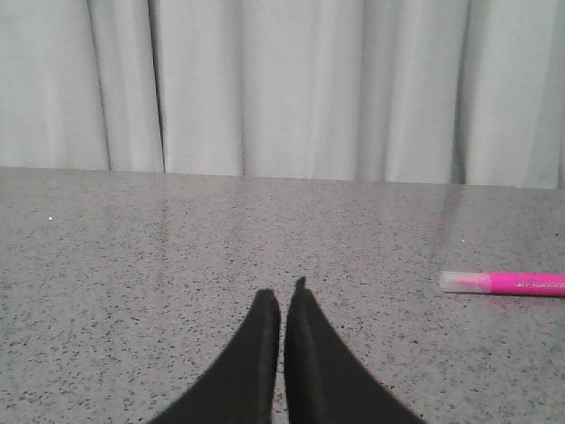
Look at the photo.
* **the point at column 311, row 91 range from camera (m):** 0.584
* **range to the point at column 413, row 173 (m):** 0.624
* **the point at column 337, row 142 depth (m):** 0.596
* **lens-to-point at column 453, row 151 distance (m):** 0.628
* **the point at column 377, row 184 depth (m):** 0.604
* **farther one between the point at column 329, row 139 and the point at column 148, row 389:** point at column 329, row 139
